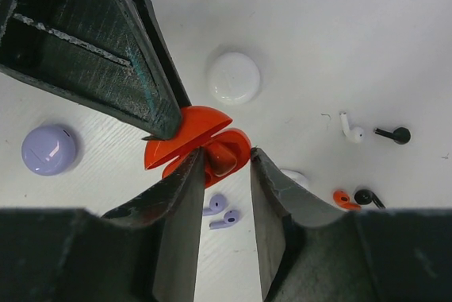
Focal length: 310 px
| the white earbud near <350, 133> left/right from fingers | Right 0.116 metres. |
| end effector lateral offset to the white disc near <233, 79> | Right 0.004 metres. |
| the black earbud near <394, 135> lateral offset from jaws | Right 0.157 metres. |
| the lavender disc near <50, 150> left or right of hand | Left. |
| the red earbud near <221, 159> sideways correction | Left 0.003 metres. |
